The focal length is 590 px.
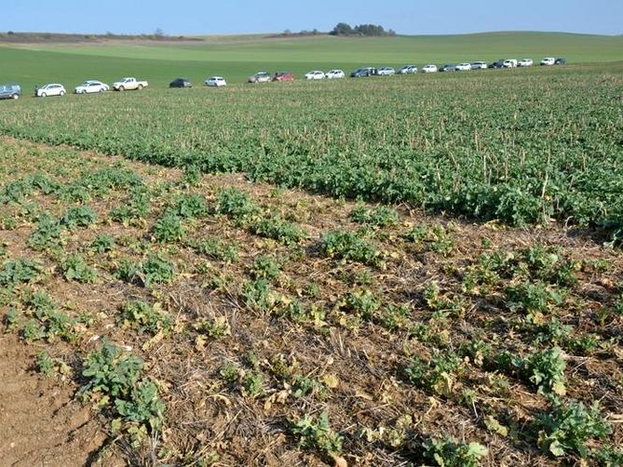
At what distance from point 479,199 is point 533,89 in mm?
28457

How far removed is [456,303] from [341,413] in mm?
1934

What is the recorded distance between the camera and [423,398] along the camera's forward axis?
15.1 ft

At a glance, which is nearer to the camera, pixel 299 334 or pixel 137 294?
pixel 299 334

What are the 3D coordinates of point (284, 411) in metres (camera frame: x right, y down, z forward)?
(-0.21, 1.40, 4.60)

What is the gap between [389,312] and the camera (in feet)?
19.1

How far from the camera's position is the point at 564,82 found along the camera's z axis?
38684 millimetres

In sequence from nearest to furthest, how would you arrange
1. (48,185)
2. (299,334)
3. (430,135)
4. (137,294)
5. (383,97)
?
1. (299,334)
2. (137,294)
3. (48,185)
4. (430,135)
5. (383,97)

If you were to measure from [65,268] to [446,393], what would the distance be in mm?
5272

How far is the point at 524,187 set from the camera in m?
9.30

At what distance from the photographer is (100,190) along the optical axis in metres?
11.9

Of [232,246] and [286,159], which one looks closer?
[232,246]

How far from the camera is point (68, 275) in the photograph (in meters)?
7.24

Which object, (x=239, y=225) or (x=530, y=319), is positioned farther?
(x=239, y=225)

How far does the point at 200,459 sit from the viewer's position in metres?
4.17

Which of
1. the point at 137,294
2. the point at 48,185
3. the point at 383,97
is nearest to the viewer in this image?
the point at 137,294

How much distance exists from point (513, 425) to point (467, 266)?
109 inches

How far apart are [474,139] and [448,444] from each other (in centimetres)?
1258

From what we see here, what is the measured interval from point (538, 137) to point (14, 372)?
45.9ft

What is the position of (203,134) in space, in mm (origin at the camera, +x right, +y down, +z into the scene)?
(-3547, -3255, 19191)

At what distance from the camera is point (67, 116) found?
2938 centimetres

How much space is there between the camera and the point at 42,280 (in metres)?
7.34

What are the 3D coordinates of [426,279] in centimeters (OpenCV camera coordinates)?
(130, 52, 662)
